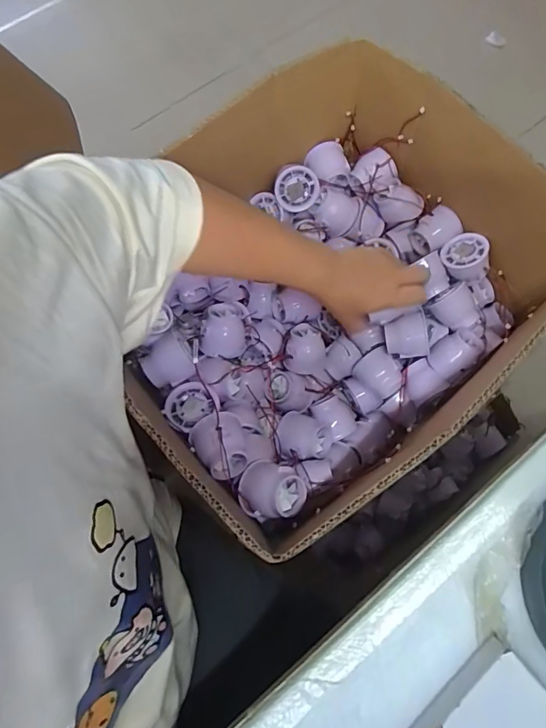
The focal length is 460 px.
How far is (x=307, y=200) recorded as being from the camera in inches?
23.53

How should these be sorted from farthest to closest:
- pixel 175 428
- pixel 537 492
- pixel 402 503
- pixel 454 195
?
pixel 402 503 > pixel 454 195 > pixel 175 428 > pixel 537 492

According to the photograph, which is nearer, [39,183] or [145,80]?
[39,183]

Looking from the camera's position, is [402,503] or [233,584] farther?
[402,503]

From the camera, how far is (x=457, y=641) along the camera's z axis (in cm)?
34.8

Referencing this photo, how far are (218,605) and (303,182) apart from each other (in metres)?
0.537

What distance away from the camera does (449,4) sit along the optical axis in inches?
56.52

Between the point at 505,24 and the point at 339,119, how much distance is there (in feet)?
4.201

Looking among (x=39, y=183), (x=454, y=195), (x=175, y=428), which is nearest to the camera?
(x=39, y=183)

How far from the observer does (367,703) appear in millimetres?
343

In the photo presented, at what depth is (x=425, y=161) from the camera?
56.2 centimetres

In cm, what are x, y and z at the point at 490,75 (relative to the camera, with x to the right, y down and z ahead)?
(67.3, -89.3, 133.8)

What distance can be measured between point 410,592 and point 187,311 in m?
0.426

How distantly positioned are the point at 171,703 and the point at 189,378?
311 mm

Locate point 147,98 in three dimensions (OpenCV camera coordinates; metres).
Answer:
(-0.487, -1.042, 1.772)

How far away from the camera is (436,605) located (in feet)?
1.168

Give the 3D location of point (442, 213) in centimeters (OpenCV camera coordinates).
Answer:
(22.4, -19.9, 58.4)

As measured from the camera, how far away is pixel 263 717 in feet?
1.155

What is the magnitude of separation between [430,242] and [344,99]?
21.3 cm

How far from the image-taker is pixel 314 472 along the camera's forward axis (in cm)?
51.2

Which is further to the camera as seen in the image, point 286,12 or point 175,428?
point 286,12

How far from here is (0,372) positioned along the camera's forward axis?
25.9cm

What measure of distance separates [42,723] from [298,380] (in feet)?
1.335
